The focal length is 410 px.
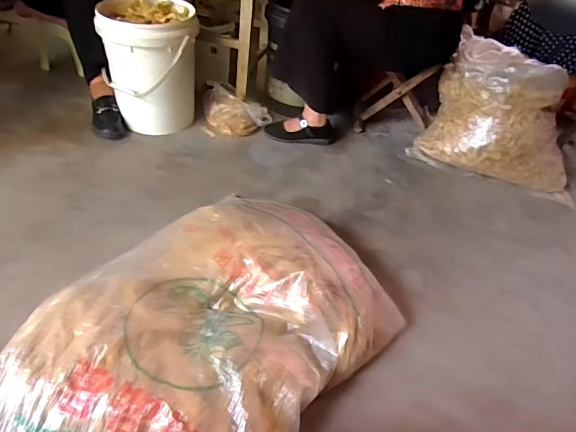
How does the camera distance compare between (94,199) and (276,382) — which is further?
(94,199)

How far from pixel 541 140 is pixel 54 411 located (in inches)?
57.65

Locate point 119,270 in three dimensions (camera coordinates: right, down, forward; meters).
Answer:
(-0.328, 0.106, 0.784)

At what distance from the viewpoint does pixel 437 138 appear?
1416mm

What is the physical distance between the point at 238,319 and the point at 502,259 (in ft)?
2.62

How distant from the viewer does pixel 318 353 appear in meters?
0.75

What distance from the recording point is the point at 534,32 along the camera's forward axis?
4.936 feet

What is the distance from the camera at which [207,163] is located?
130.0 cm

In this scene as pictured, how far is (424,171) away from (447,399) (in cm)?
81.7

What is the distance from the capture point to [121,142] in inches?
52.33

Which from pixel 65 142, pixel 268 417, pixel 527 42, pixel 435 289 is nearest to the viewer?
pixel 268 417

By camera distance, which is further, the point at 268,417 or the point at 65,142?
the point at 65,142

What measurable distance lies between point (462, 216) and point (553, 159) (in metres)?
0.36

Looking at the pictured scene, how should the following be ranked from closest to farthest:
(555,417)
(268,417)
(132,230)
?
(268,417) → (555,417) → (132,230)

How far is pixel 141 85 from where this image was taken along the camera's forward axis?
1.30 meters

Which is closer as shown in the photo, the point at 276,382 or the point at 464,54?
the point at 276,382

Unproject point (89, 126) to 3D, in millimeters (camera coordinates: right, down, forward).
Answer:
(-679, -307, 1379)

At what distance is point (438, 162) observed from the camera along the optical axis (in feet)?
4.66

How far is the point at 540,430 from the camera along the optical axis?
0.78 m

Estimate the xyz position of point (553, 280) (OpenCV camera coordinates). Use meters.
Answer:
(0.700, 0.172, 1.127)

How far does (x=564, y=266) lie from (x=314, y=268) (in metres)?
0.78

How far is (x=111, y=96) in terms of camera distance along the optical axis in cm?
138.7

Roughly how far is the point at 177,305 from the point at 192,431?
0.771 ft
